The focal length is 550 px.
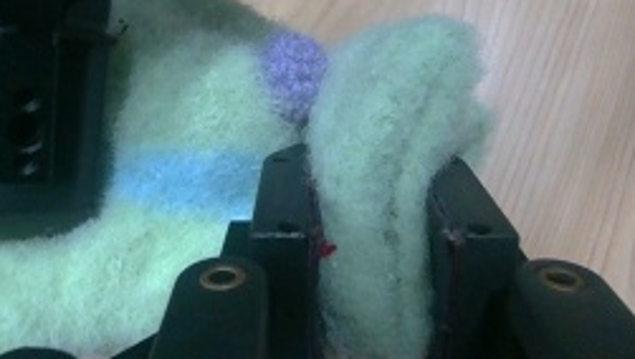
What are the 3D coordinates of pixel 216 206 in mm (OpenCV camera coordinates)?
(-19, 5, 102)

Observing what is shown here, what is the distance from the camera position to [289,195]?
8.4cm

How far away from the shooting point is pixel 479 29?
0.938 ft

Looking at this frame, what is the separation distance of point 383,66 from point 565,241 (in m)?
0.172

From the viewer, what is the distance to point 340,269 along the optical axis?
86mm

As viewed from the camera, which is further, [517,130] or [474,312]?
[517,130]

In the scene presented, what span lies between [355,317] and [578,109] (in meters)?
0.205

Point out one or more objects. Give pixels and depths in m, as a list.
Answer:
- fuzzy pale-green wool glove [188, 185]: 0.104 m

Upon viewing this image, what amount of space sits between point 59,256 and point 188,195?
26 millimetres

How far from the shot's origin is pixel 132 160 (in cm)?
10.8

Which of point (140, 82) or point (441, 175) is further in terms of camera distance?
point (140, 82)

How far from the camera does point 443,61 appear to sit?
0.293ft

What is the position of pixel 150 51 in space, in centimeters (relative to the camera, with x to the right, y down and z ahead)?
(-3.6, -2.7, 11.6)

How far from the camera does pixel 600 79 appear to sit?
25.0 cm

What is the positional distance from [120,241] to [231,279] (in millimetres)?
40

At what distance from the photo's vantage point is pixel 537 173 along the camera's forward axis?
245 millimetres

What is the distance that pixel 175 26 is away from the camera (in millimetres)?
116

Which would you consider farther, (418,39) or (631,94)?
(631,94)
